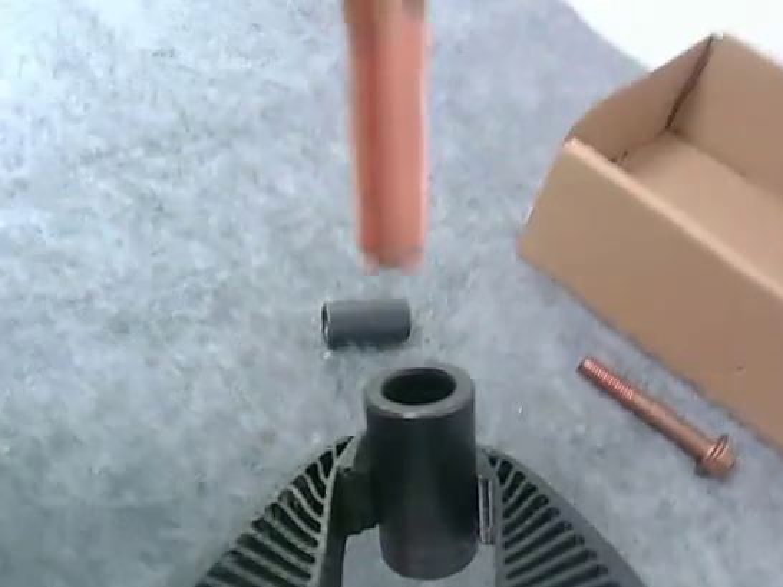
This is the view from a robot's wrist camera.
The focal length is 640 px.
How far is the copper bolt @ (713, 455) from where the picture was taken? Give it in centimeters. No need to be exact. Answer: about 26 cm
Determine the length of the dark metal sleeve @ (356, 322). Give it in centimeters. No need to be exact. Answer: about 4 cm
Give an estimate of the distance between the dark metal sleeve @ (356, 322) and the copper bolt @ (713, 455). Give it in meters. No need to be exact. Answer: about 0.15 m
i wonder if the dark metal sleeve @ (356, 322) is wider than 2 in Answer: nope
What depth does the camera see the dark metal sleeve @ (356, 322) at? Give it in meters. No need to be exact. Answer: about 0.26 m
